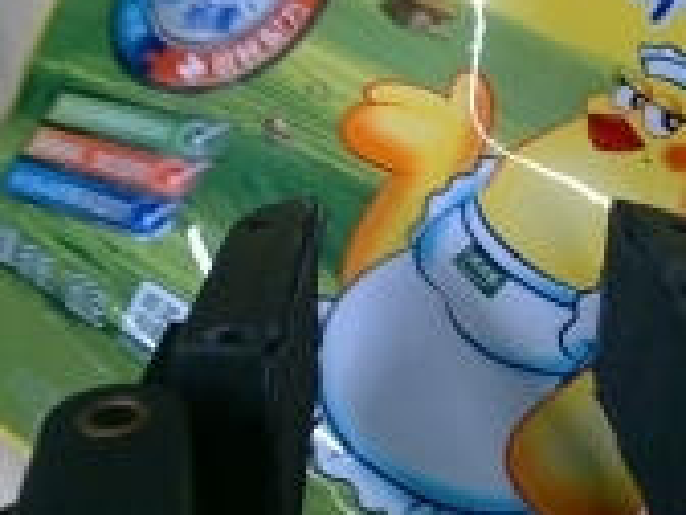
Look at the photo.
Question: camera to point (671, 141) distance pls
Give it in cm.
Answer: 11.9 cm

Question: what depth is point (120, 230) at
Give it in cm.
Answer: 13.6 cm

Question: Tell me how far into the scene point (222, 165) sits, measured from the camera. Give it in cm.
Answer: 13.2 cm

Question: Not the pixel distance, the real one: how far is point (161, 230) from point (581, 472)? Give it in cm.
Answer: 6.8 cm

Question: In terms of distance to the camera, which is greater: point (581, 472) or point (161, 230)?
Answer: Point (161, 230)

